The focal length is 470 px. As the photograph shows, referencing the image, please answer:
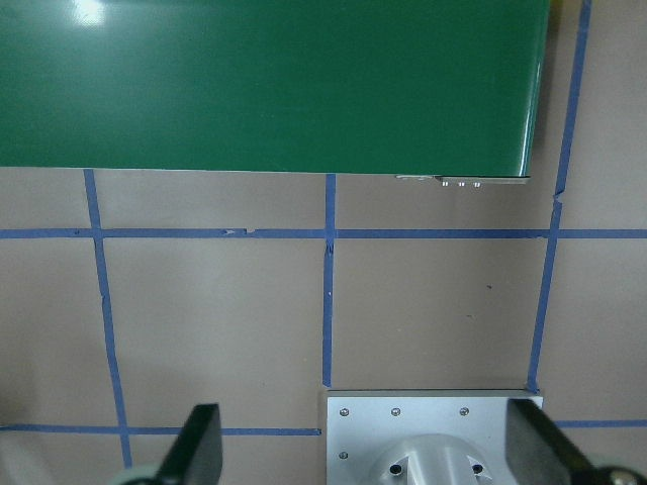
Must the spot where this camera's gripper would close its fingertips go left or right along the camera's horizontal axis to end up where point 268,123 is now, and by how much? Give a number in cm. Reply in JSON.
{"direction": "left", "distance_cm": 6.0}

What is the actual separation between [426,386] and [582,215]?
0.26 metres

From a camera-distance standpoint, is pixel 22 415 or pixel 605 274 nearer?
pixel 605 274

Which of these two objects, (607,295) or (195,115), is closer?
(195,115)

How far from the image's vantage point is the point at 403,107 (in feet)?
1.28

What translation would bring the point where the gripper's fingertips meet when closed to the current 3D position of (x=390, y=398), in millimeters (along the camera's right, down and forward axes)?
(63, 123, 383)

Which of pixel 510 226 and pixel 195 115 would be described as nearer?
pixel 195 115

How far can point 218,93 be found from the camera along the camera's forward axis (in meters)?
0.39

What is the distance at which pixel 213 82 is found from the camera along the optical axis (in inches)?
15.14

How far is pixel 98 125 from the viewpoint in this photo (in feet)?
1.29

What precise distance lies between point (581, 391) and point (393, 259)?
28.4 cm

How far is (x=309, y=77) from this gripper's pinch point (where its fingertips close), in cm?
29.7

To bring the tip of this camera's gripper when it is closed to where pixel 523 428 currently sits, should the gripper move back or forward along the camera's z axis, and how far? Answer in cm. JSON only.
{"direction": "back", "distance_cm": 2.8}

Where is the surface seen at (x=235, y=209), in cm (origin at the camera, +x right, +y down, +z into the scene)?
(-9.4, -3.4, 48.9)

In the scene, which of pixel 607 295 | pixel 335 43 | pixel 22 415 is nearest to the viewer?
pixel 335 43

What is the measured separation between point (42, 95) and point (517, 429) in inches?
16.51

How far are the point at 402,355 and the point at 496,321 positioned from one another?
0.367ft

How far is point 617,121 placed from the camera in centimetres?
46.5

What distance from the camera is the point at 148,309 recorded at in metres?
0.52

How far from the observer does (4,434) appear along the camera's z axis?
56.9cm

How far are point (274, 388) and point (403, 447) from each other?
0.548 feet

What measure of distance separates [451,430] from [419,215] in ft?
0.86

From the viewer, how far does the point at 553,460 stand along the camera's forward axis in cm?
11.4

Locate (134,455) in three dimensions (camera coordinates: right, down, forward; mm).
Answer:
(-235, 262, 578)

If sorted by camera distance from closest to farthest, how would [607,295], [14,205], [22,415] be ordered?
[14,205] < [607,295] < [22,415]

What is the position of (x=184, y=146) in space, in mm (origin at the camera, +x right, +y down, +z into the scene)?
(-119, -82, 397)

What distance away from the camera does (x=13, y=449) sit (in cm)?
57.5
